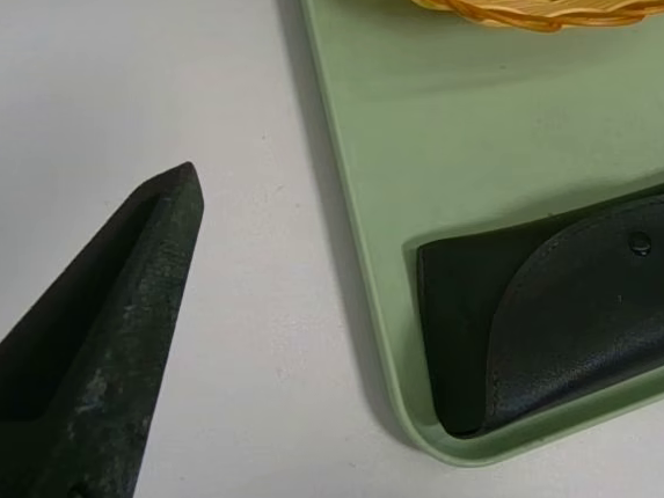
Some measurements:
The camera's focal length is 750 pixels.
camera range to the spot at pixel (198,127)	27.4 cm
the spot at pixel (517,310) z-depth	26.4 cm
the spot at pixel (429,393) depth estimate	28.7 cm
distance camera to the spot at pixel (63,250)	26.2 cm
